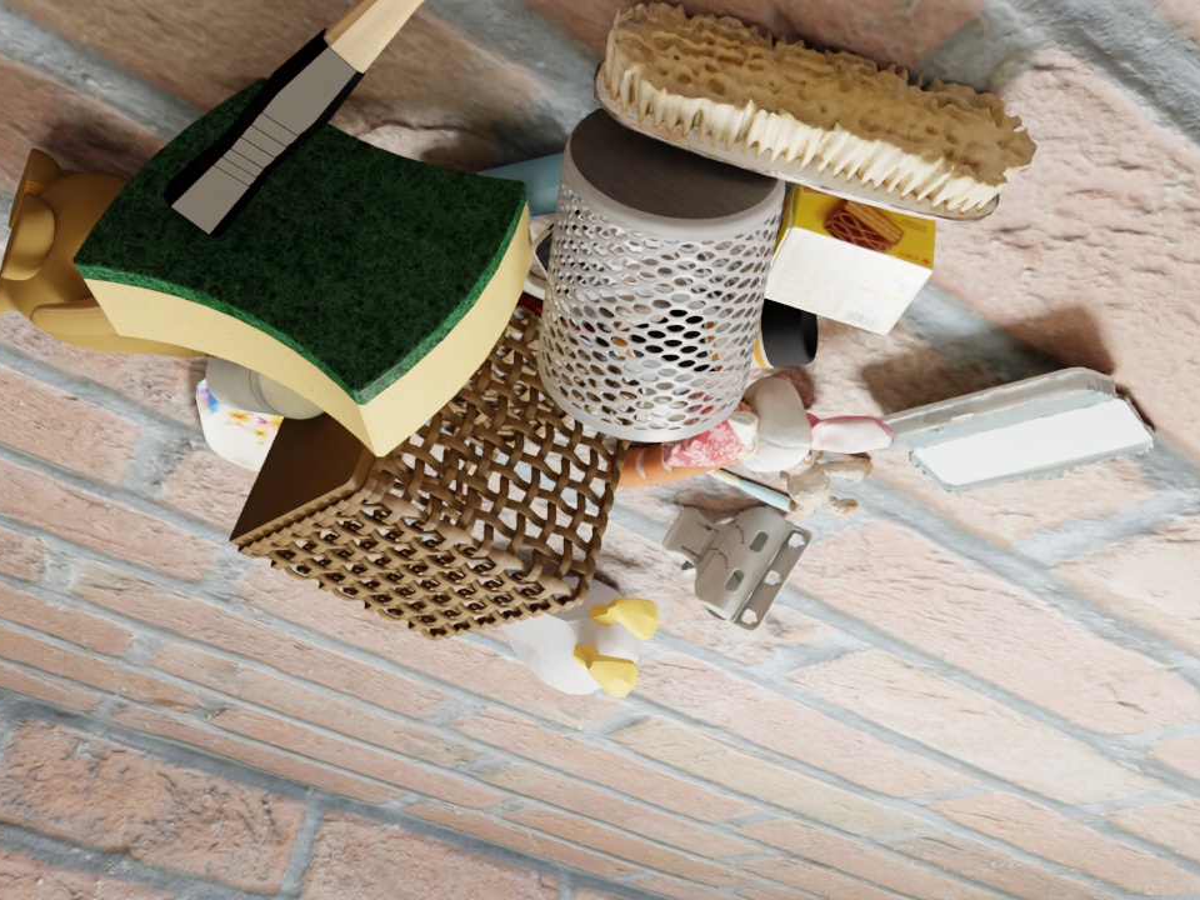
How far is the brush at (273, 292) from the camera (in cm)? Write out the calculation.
Opposite edges: (134, 174), (497, 342)
True span across the view ≈ 27.1 cm
Apparent span = sqrt((497 - 134)^2 + (342 - 174)^2) = 400 px
Focal length ≈ 1150 px
Distance = focal length * true span / apparent span = 1150 * 27.1 / 400 = 77.9 cm
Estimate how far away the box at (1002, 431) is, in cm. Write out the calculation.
Opposite edges: (910, 459), (1132, 403)
True span across the view ≈ 19.7 cm
Apparent span = sqrt((1132 - 910)^2 + (459 - 403)^2) = 229 px
Distance = focal length * true span / apparent span = 1150 * 19.7 / 229 = 98.9 cm
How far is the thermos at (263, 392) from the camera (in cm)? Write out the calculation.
Opposite edges: (205, 368), (323, 412)
True span across the view ≈ 11.1 cm
Apparent span = sqrt((323 - 205)^2 + (412 - 368)^2) = 126 px
Distance = focal length * true span / apparent span = 1150 * 11.1 / 126 = 101.3 cm
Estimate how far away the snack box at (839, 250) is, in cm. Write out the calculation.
Opposite edges: (778, 238), (930, 277)
True span across the view ≈ 11.2 cm
Apparent span = sqrt((930 - 778)^2 + (277 - 238)^2) = 157 px
Distance = focal length * true span / apparent span = 1150 * 11.2 / 157 = 82.0 cm
